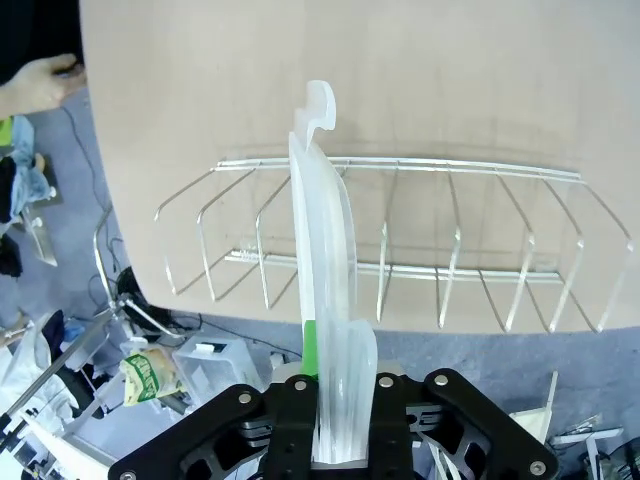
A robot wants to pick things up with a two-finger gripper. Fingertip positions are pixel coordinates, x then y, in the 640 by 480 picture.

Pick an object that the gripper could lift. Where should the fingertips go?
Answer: [[562, 256], [589, 258]]

